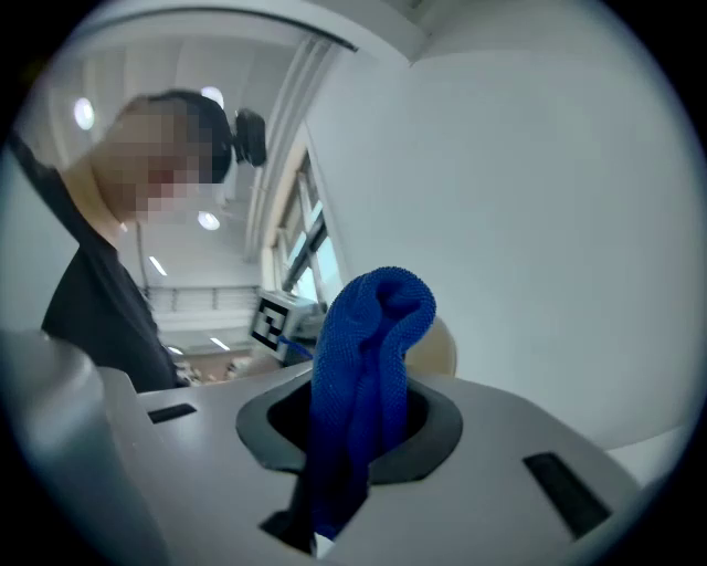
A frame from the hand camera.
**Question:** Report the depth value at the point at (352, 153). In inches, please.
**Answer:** About 38.5 in.

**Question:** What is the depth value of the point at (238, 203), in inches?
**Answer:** About 144.3 in.

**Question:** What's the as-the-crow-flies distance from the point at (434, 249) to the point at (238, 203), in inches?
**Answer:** About 192.5 in.

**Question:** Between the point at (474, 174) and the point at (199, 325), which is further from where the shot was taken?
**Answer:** The point at (199, 325).

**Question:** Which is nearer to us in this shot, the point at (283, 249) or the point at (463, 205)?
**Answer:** The point at (463, 205).

